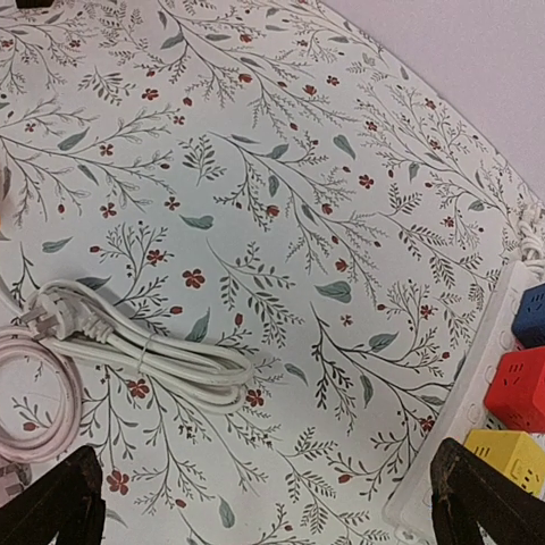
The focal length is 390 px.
- Is the white power strip's pixel x-coordinate greater than half the image width?
[A] yes [B] no
- [A] yes
- To tap the white power strip on the edge nearest to the gripper, which edge should the gripper aim for, right or left as seen by the camera?
[A] right [B] left
- [B] left
